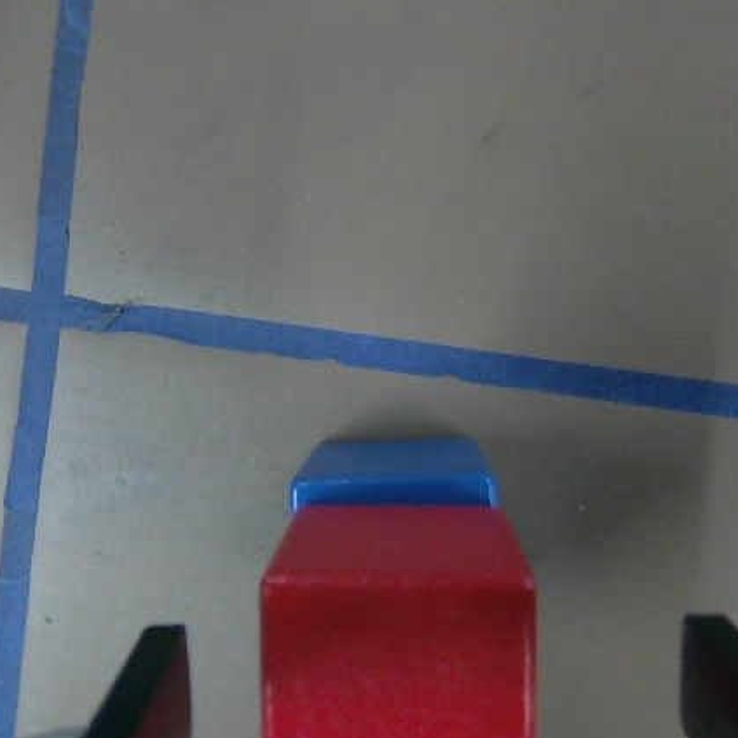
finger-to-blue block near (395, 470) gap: 2 in.
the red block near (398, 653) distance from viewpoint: 6 in.
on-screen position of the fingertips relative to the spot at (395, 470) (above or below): Below.
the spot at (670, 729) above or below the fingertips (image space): Below.
